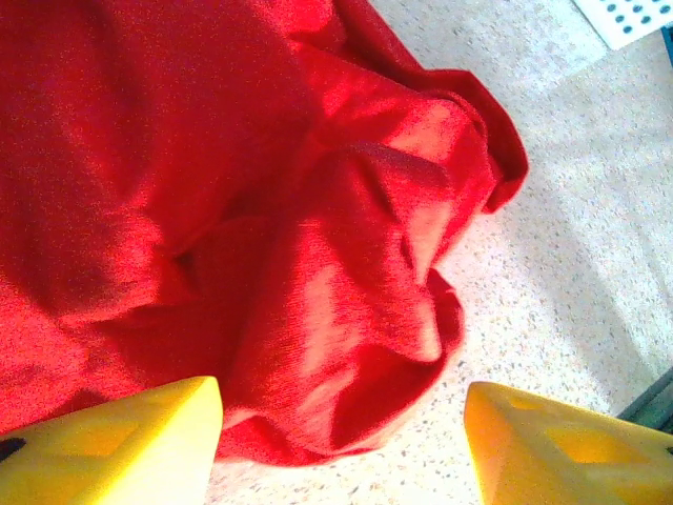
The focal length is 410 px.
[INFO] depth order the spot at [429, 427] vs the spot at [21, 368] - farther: The spot at [429, 427]
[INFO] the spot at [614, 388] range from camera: 32.8cm
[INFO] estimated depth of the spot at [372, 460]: 21.0cm
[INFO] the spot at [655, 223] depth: 41.4cm
